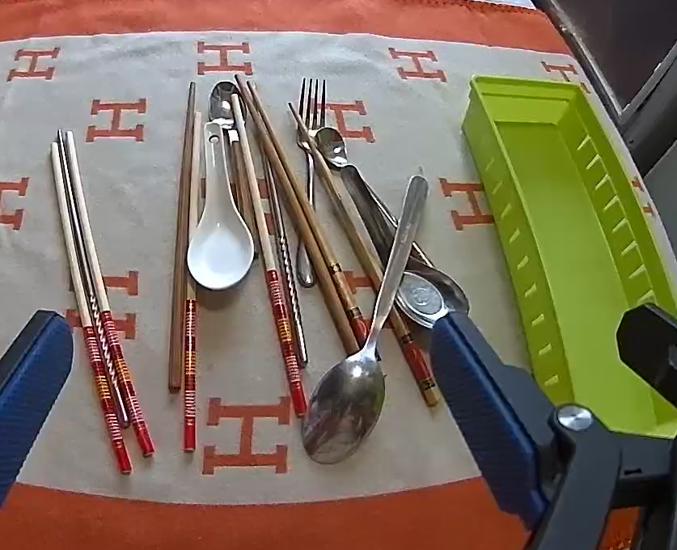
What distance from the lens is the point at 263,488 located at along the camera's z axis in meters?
0.258

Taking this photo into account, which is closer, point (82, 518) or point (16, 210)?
point (82, 518)

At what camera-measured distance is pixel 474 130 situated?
371mm

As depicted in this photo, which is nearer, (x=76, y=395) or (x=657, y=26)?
(x=76, y=395)

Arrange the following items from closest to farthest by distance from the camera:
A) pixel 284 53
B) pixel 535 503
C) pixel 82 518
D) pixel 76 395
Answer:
pixel 535 503
pixel 82 518
pixel 76 395
pixel 284 53

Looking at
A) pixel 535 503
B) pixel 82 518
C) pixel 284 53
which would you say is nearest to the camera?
pixel 535 503

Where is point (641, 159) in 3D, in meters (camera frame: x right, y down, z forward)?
(0.593, -0.182, 0.813)

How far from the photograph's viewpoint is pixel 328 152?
0.349 metres

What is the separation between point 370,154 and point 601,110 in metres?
0.282

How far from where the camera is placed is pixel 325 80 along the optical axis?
391 mm

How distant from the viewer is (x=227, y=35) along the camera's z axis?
398 mm

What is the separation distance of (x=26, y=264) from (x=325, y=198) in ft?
0.687

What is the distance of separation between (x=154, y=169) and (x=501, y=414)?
0.303 meters

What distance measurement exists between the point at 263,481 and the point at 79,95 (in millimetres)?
320

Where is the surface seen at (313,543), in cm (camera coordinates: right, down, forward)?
(-0.7, 15.1, 24.9)

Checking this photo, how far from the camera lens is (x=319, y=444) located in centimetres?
27.1

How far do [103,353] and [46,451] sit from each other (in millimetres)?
71

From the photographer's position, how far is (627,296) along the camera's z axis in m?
0.348

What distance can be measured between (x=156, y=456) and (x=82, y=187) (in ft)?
0.626

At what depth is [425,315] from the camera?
30.9 centimetres

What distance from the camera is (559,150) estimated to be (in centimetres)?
40.3

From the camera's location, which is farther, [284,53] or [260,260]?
[284,53]

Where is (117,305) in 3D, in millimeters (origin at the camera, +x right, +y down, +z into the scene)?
(-133, 22, 283)
